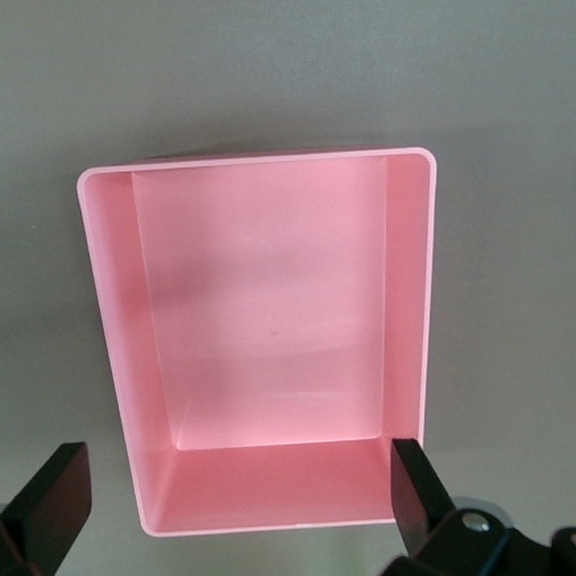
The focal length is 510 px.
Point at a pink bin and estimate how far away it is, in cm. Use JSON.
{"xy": [264, 280], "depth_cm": 46.9}
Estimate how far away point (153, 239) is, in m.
0.46
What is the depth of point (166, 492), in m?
0.48
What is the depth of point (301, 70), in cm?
40.8
